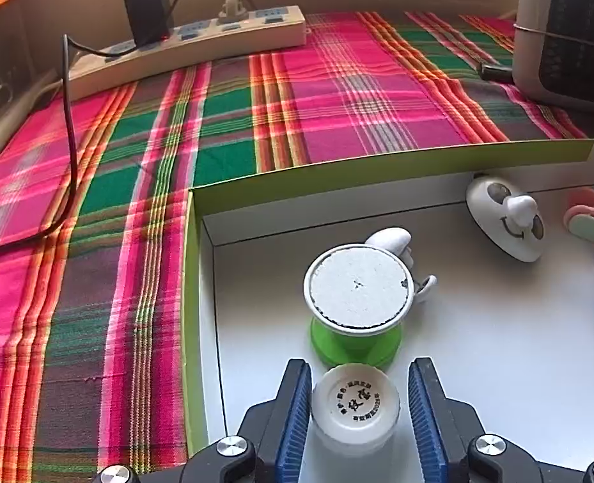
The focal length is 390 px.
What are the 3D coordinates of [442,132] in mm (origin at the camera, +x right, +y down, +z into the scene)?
(89, -70, 228)

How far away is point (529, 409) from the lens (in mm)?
113

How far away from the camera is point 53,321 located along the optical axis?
6.47 inches

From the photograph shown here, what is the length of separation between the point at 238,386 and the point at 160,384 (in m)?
0.033

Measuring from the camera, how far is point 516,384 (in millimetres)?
120

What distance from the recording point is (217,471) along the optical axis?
69 mm

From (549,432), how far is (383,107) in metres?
0.218

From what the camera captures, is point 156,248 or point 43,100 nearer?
point 156,248

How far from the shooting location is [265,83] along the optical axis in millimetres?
293

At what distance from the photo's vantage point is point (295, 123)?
246 millimetres

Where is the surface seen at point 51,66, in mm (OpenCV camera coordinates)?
(-368, -256, 455)

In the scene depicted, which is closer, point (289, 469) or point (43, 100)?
point (289, 469)

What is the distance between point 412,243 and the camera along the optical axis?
16.8cm

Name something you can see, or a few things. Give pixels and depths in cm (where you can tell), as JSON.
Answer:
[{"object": "plaid worktop", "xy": [103, 168], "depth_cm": 24.2}, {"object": "shallow white box", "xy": [205, 245]}, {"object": "white cap", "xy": [355, 405], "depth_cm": 10.6}, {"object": "green spool", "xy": [355, 309], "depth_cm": 11.3}]

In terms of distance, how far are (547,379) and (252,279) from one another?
0.411 ft

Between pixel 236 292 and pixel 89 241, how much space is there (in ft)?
0.326

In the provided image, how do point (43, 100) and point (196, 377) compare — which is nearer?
point (196, 377)

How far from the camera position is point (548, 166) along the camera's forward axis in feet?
0.555
